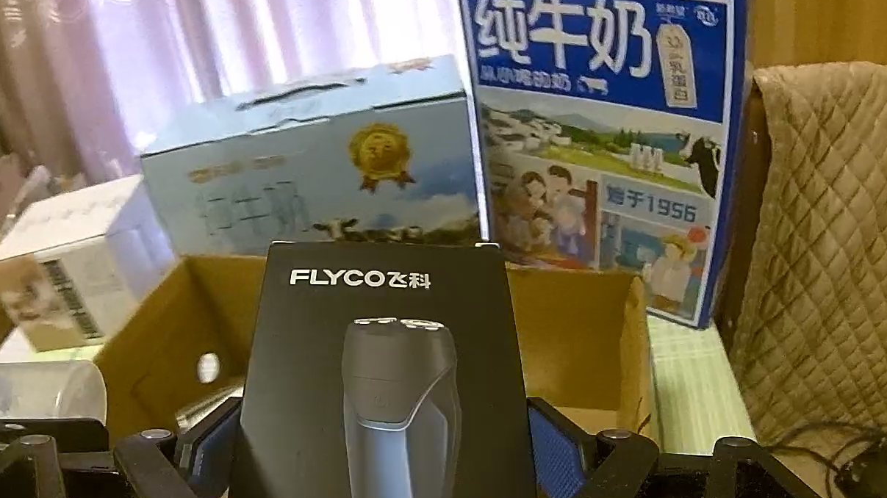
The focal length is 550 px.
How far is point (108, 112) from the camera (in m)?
1.424
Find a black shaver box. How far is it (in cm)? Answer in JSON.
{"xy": [383, 392], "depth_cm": 11.9}
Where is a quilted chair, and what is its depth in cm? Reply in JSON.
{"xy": [857, 245], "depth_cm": 41.0}
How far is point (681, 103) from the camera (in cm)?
32.1
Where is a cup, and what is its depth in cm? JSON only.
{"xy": [34, 392], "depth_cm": 18.6}
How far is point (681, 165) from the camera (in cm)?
34.7
